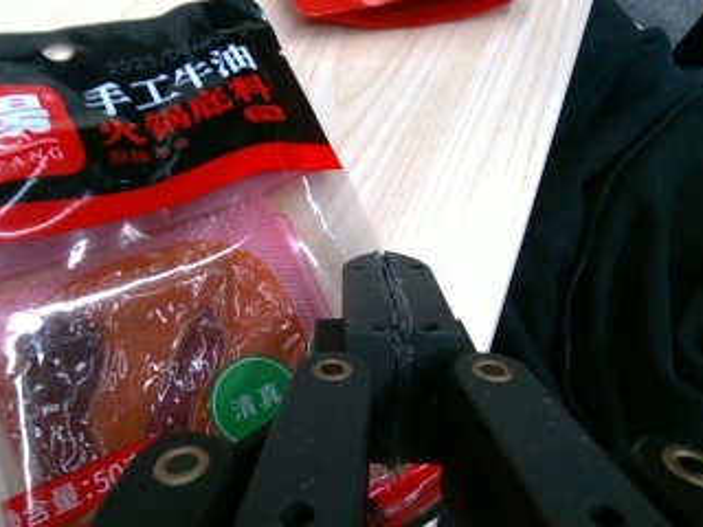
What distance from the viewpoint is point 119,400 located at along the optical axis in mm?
86

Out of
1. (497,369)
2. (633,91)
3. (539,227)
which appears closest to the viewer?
(497,369)

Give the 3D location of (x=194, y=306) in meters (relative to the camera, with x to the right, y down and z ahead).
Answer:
(-0.032, 0.009, 0.098)

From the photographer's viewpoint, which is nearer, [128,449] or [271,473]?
[271,473]

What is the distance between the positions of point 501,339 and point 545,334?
0.021 m

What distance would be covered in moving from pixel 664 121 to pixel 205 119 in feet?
0.732

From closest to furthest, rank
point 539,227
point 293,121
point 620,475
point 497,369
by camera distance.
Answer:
1. point 620,475
2. point 497,369
3. point 293,121
4. point 539,227

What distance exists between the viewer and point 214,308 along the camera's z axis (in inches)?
3.84

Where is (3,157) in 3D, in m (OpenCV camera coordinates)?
(-0.076, -0.023, 0.101)

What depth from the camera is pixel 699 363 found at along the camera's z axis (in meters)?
0.179

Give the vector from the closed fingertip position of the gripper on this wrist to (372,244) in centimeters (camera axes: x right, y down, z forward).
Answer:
(-0.1, -1.3, 2.0)

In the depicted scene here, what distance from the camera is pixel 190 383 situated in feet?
0.299

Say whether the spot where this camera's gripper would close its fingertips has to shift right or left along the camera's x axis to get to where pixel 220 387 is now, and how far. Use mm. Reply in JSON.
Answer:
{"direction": "left", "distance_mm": 33}

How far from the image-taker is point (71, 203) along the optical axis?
0.103m

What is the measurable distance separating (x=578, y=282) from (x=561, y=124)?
8.0cm

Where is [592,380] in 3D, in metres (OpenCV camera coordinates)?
(0.089, 0.044, 0.178)

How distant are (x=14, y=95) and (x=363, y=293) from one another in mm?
96

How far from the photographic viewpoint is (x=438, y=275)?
0.446 ft

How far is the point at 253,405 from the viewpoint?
0.093 m

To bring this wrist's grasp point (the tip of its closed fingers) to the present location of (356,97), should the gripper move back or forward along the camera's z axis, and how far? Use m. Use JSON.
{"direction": "forward", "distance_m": 0.034}

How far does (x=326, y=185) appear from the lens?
13.4 cm

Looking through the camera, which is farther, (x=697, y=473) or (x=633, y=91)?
(x=633, y=91)

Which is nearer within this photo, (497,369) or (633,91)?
(497,369)

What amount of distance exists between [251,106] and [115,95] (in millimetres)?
34

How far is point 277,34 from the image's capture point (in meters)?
0.148

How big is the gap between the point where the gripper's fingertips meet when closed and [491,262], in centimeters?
4.5

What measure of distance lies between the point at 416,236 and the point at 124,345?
0.083 metres
